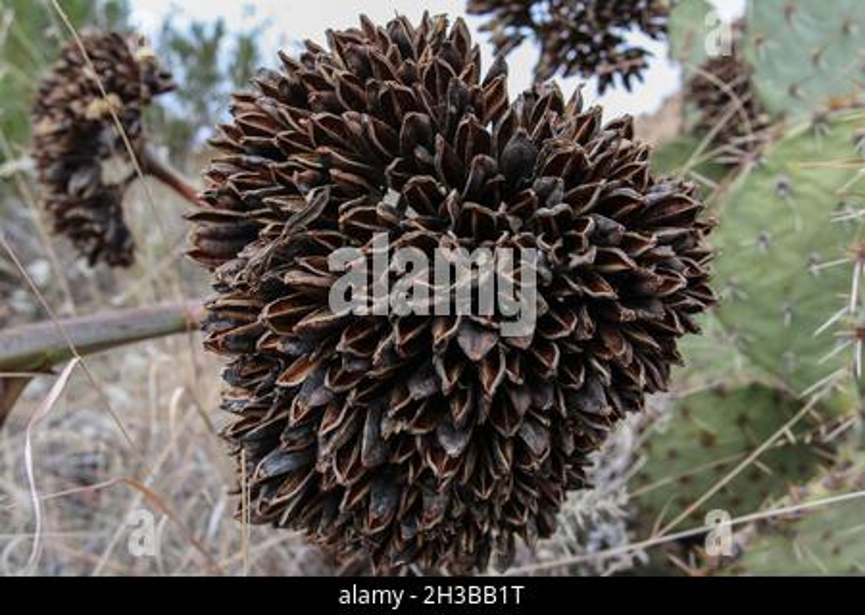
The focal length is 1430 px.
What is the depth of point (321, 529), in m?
0.91
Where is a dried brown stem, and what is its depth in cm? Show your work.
Position in the image: (166, 175)
Edge pixels: (139, 152), (198, 202)
Apparent span = √((198 − 139)² + (202 − 152)²) = 77 px
True span ≈ 6.5 cm
Distance from the camera = focal length × true span / apparent span = 1430 × 6.5 / 77 = 120.7 cm
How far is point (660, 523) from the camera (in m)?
1.17
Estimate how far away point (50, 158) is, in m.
1.18
